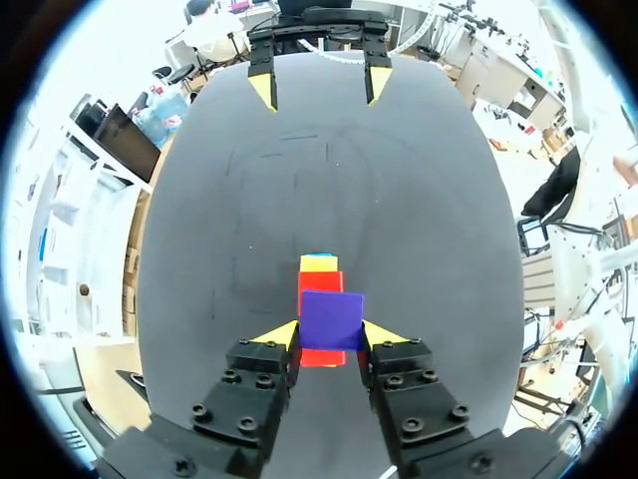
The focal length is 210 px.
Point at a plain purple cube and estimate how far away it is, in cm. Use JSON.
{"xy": [331, 319], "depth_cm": 9.2}
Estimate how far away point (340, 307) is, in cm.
9.6
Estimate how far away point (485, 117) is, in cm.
111.3
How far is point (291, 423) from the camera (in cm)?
20.6
